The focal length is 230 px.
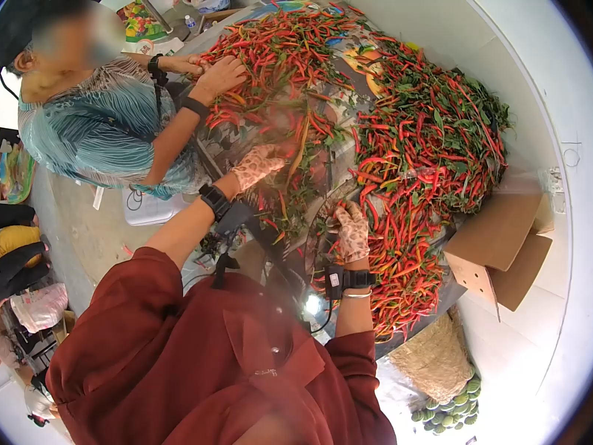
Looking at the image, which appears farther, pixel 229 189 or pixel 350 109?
pixel 350 109

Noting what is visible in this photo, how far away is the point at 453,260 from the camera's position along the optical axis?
1.716 ft

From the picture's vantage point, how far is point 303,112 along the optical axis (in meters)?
0.531

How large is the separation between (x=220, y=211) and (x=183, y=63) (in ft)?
1.314

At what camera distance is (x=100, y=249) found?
4.019 feet

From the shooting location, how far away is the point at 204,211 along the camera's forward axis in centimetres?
38.5

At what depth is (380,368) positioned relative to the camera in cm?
132.1

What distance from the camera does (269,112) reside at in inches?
20.95

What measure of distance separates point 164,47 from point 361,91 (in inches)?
42.68

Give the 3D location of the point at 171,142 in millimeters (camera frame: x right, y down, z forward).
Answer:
(-241, -157, 375)

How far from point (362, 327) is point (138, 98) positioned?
2.155 ft

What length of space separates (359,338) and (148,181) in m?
0.508

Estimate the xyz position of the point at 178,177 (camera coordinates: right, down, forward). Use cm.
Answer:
(-33.4, -12.9, 58.0)

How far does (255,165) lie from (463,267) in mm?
577

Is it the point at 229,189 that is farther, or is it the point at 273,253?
the point at 273,253

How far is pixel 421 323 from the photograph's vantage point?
59.9cm

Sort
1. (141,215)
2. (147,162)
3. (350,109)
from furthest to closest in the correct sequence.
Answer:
(141,215), (350,109), (147,162)

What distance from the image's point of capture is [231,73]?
1.394 ft

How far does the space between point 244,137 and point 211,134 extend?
0.301 ft

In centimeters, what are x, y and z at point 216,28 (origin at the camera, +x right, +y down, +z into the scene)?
(-24.4, -63.0, 50.4)

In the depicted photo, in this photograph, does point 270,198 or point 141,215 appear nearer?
point 270,198

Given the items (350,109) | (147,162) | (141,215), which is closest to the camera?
(147,162)

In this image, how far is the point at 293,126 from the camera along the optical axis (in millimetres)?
532
